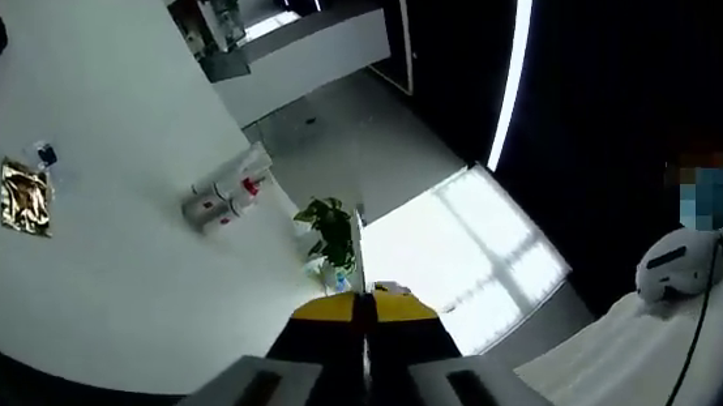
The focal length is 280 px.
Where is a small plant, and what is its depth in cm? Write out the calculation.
Pixel: (325, 216)
Edges: (320, 201), (326, 260)
Span in the image = sqrt((326 - 320)^2 + (260 - 201)^2) = 59 px
Physical span ≈ 29.4 cm
Distance = focal length * physical span / span in the image = 280 * 29.4 / 59 = 139.5 cm
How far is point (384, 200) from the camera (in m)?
3.035
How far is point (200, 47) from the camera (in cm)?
229.2
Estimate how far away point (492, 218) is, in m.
2.712
